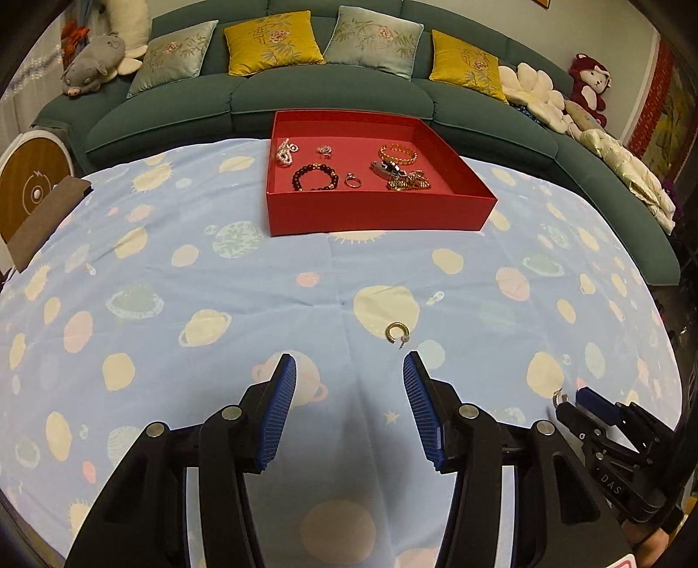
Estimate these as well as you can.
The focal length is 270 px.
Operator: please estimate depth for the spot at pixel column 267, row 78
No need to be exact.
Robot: 713 mm
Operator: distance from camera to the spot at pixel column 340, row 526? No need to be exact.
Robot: 122 mm
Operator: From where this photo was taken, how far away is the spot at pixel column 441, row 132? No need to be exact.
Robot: 831 mm
